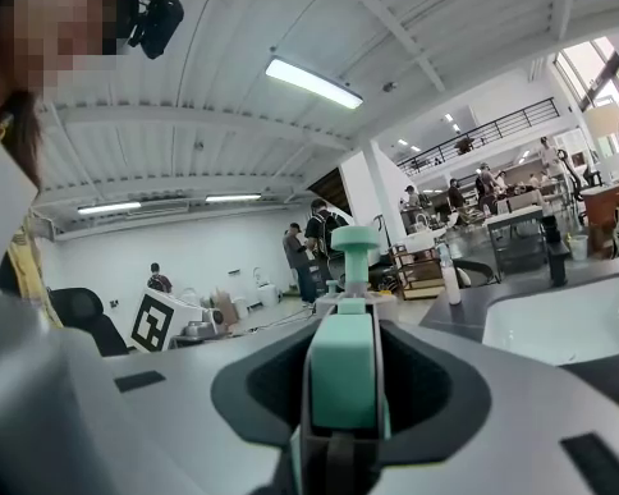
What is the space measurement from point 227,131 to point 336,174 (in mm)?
2644

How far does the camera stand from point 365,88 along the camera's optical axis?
196.4 centimetres

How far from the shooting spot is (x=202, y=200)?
429.4 centimetres

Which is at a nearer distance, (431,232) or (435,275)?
(431,232)

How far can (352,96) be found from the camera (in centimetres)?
172.1

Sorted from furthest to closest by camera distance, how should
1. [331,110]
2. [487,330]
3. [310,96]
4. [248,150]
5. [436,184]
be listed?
[436,184] → [248,150] → [331,110] → [310,96] → [487,330]

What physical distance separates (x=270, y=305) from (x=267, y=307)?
18.0 centimetres

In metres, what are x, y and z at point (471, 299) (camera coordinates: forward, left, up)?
(0.475, -0.499, -0.184)

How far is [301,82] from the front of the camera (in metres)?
1.46

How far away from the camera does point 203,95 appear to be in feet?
5.41

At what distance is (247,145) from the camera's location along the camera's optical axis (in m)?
2.85

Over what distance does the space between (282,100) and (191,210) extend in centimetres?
355.4

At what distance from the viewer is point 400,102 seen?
7.432 feet

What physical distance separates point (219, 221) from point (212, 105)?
3395 millimetres

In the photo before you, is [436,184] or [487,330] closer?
[487,330]

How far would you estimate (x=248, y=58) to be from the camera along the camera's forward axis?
1.33 m

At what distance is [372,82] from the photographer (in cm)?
184.5

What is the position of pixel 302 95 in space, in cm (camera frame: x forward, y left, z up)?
(198.0, 16.4, 184.8)

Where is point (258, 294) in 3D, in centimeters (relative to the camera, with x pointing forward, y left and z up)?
(523.2, 136.3, -126.6)

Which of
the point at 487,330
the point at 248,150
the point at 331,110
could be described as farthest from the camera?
the point at 248,150

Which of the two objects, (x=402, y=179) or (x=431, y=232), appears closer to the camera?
(x=431, y=232)

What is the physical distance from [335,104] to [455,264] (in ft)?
8.20

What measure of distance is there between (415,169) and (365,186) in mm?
3371
